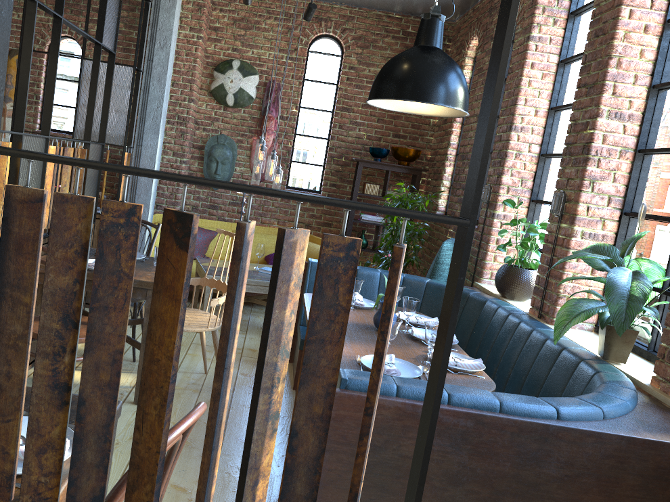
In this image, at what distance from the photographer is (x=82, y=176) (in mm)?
3915

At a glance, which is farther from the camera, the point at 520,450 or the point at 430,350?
the point at 430,350

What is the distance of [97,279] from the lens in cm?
87

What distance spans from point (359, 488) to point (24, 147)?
9.13 ft

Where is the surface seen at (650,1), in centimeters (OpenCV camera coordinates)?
(165, -131, 327)

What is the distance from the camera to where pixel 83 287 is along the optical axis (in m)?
0.88

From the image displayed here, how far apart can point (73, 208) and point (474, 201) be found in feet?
1.94

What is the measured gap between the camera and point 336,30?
21.5ft

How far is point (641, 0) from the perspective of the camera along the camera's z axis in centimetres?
327

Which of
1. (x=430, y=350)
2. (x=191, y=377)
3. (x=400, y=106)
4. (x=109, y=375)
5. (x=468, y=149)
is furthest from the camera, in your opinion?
(x=468, y=149)

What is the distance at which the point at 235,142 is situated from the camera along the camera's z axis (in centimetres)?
664

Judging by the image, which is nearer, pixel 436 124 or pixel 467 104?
pixel 467 104

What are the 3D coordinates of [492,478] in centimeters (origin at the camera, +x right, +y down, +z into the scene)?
(51, 73, 200)

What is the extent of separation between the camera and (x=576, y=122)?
11.6ft

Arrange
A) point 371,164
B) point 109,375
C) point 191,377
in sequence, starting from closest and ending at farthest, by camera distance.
1. point 109,375
2. point 191,377
3. point 371,164

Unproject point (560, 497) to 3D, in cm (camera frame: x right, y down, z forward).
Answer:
(73, 80, 203)

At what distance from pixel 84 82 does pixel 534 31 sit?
3535 millimetres

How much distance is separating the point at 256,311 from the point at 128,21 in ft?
11.5

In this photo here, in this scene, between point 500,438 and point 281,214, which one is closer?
point 500,438

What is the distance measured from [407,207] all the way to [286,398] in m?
2.40

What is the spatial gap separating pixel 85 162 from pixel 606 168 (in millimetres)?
3153

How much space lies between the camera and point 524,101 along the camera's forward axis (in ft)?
14.8

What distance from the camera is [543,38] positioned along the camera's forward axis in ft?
14.6
